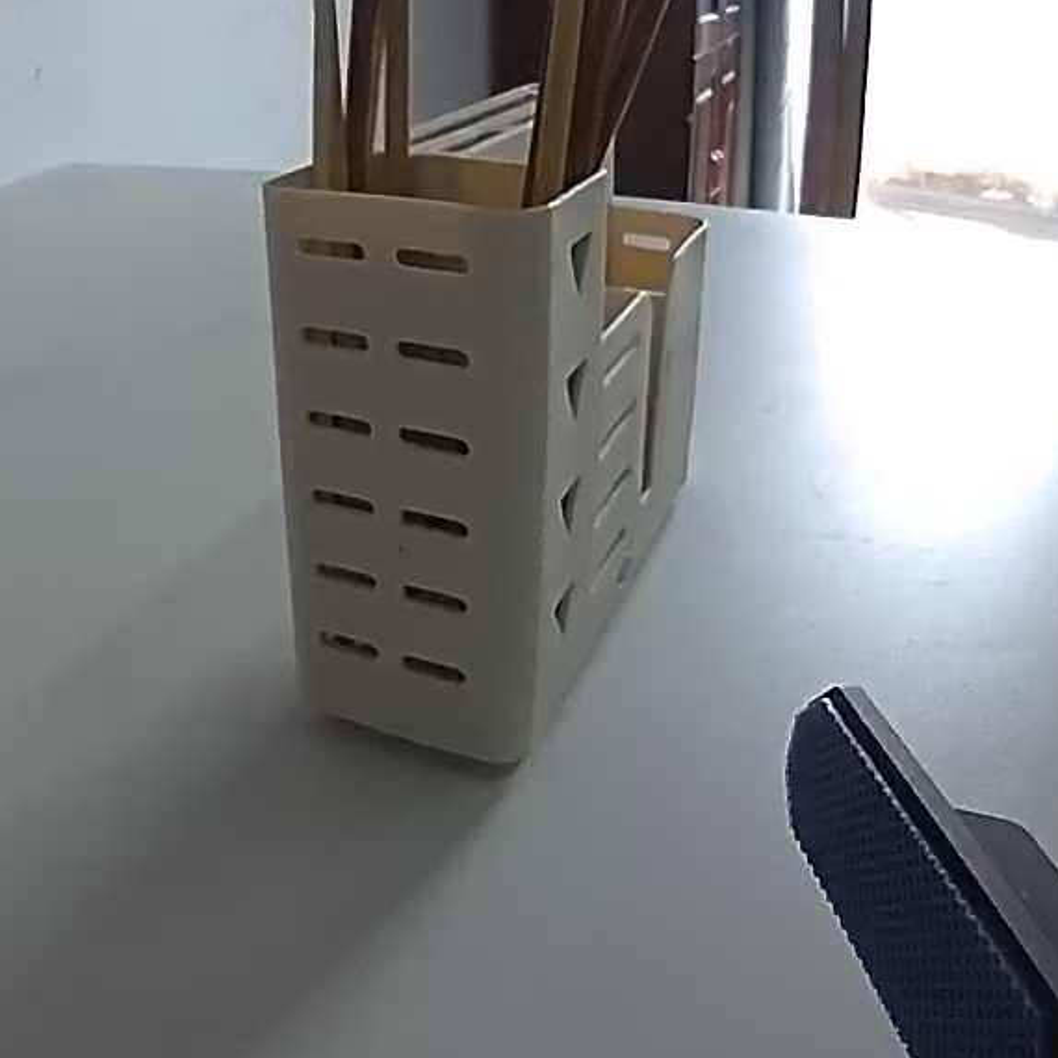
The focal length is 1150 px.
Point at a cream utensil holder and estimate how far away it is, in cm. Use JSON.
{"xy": [487, 370], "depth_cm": 26.5}
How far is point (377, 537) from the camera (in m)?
0.30
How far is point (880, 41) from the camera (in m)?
3.00
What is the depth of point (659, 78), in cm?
226.4
